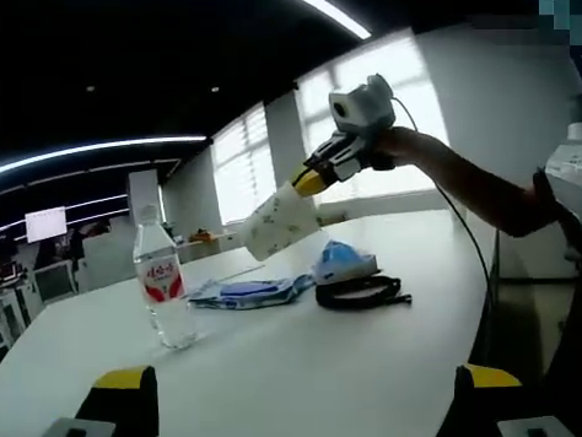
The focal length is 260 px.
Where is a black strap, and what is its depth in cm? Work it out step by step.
Pixel: (334, 296)
Endpoints: (317, 300), (399, 288)
Span in pixels = sqrt((399 - 317)^2 + (300 - 288)^2) = 83 px
Actual span ≈ 11.6 cm
Distance = focal length * actual span / span in pixels = 260 * 11.6 / 83 = 36.3 cm
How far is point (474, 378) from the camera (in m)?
0.08
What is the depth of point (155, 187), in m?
5.54
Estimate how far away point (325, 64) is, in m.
2.69
